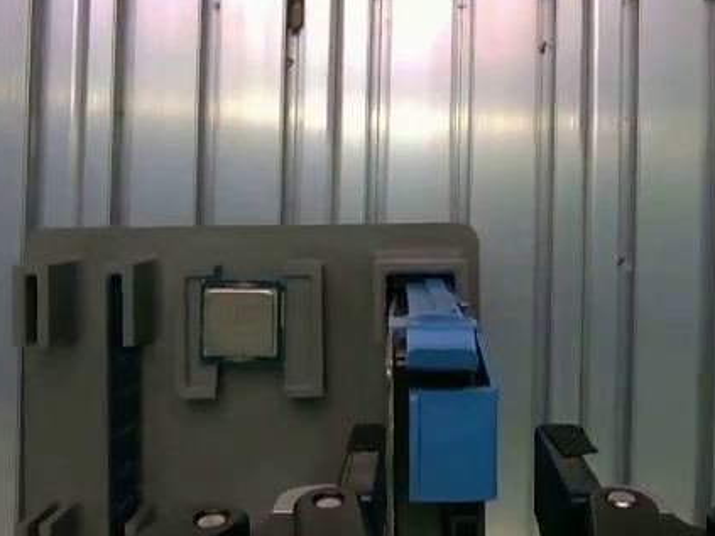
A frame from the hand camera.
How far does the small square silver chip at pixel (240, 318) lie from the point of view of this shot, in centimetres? about 29.2 centimetres
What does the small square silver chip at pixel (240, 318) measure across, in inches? about 1.3 inches
